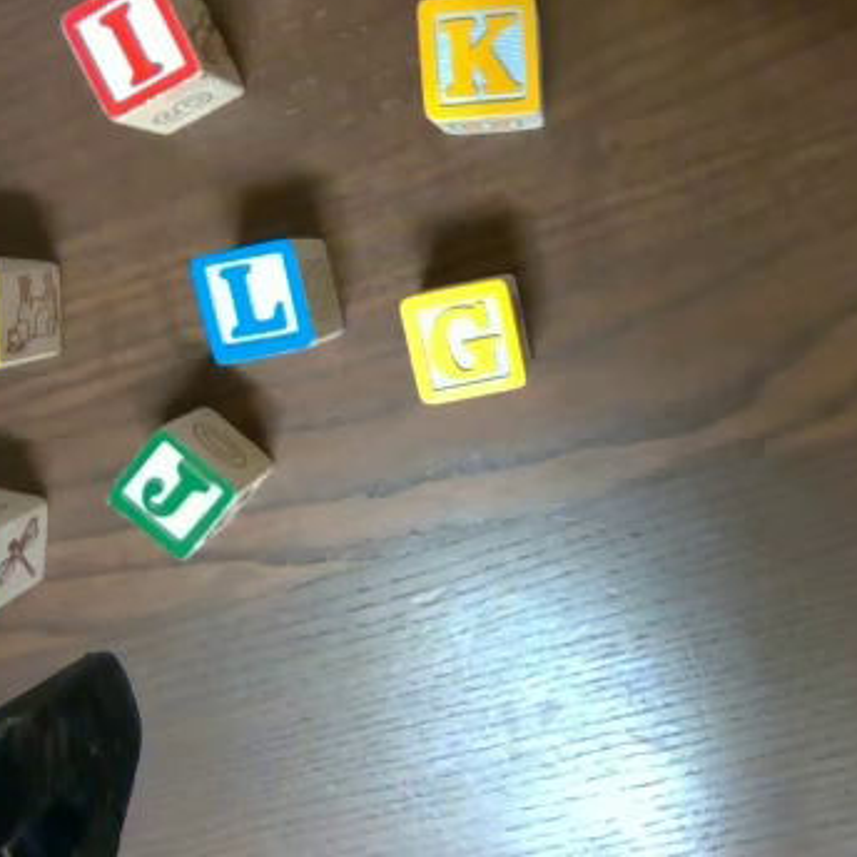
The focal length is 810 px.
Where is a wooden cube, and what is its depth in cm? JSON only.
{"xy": [158, 63], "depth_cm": 21.1}
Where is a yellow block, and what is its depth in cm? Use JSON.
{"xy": [462, 320], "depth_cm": 21.9}
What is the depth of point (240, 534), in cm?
26.8
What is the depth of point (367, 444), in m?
0.259
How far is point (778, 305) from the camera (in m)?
0.242
